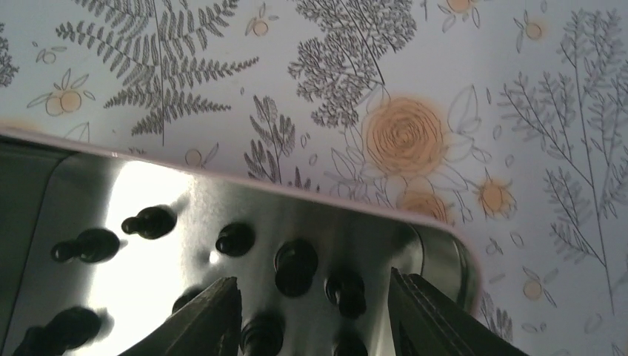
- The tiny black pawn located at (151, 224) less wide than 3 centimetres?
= Yes.
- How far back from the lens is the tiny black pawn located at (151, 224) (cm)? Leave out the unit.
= 13.5
